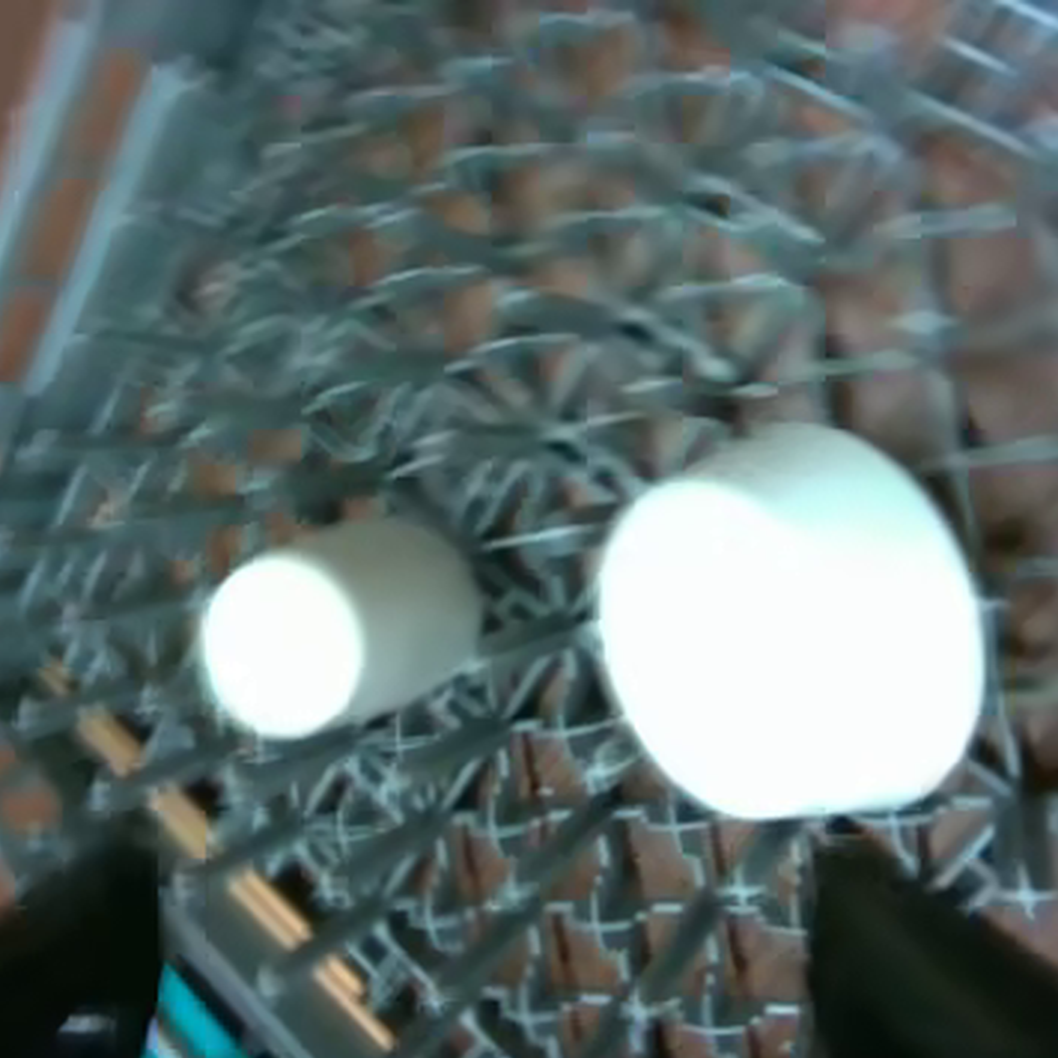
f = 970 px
Tell me how wide the small white cup at (344, 615) is. I need it in mm. Answer: 62
